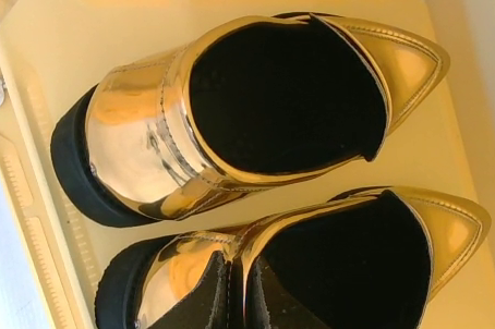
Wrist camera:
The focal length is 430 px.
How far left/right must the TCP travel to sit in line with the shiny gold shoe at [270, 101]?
right 0.5 in
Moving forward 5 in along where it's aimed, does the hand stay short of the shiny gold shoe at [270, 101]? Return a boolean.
false
